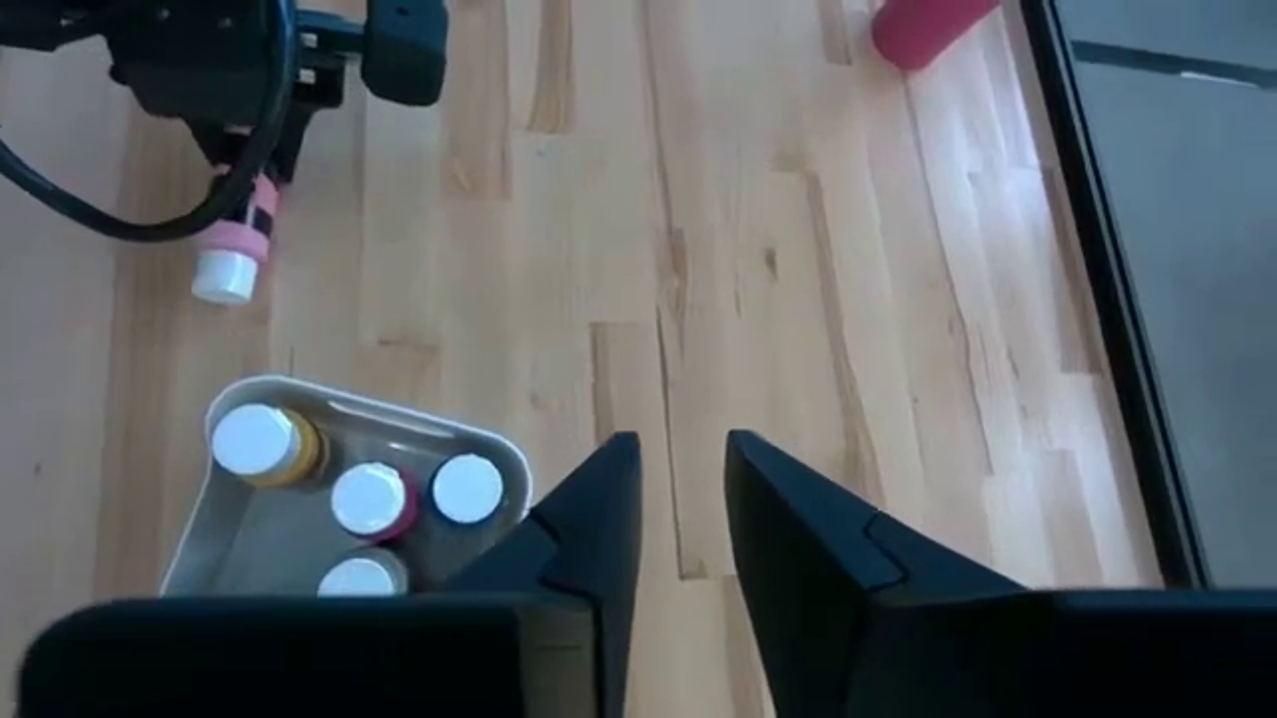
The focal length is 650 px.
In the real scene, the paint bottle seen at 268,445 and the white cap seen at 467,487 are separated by 3.0 inches, point to point.
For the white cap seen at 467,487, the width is 1.1 inches.
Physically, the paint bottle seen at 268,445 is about 1.7 inches in length.
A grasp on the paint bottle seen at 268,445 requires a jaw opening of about 1.2 inches.
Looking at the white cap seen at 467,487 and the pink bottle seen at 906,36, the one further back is the pink bottle.
